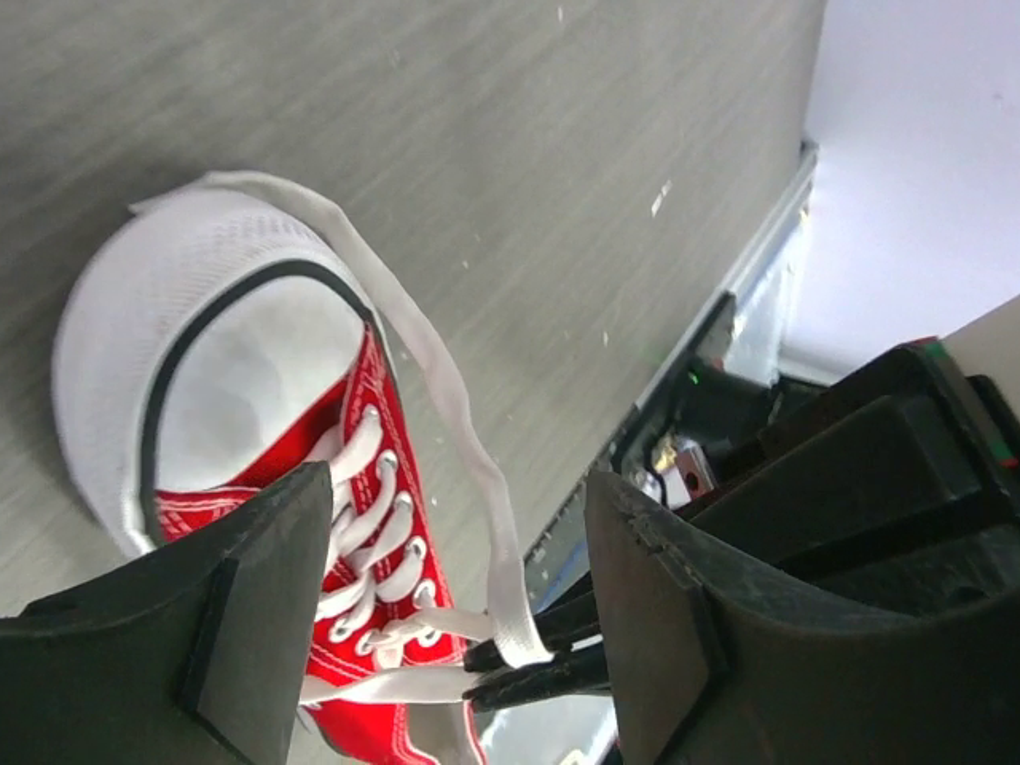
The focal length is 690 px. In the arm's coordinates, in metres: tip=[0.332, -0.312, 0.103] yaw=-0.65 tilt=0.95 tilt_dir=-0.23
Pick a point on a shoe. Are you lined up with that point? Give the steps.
Shoe: at (225, 381)
Where the gripper would land if it went straight down: (313, 402)
Gap right in the picture ~ -0.025 m
Gap up in the picture ~ 0.018 m
Picture right, in the arm's axes = (cos(yaw), sin(yaw)) = (cos(-0.65), sin(-0.65)) = (0.796, -0.605)
Picture up, in the arm's axes = (-sin(yaw), cos(yaw)) = (0.605, 0.796)
Move = gap right * picture right + gap up * picture up = -0.025 * (0.796, -0.605) + 0.018 * (0.605, 0.796) = (-0.009, 0.029) m
Goal = tip + move = (0.332, -0.312) + (-0.009, 0.029) = (0.323, -0.283) m
Distance to move = sqrt((-0.009)**2 + 0.029**2) = 0.030 m
Lined up (within 0.02 m)? 0.030 >= 0.02, so no
